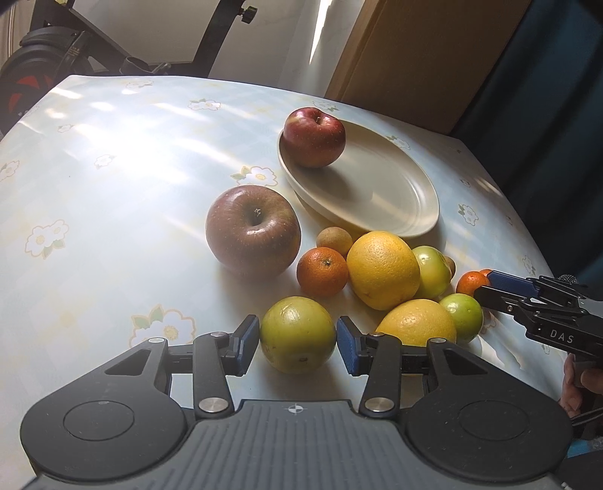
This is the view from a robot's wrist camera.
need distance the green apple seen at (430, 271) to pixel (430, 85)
48.7 centimetres
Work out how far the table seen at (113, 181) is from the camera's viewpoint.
22.2 centimetres
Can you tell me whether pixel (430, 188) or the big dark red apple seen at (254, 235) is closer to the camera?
the big dark red apple seen at (254, 235)
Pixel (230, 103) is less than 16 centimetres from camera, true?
nope
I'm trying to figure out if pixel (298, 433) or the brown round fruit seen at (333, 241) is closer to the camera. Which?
pixel (298, 433)
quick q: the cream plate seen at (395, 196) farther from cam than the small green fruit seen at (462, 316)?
yep
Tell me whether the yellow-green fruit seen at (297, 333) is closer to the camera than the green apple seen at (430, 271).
yep
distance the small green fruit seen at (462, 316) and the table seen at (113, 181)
33.1 centimetres
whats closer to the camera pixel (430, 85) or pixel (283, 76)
pixel (430, 85)
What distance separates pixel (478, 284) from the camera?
23.7 centimetres
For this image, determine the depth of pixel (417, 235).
25.4 centimetres
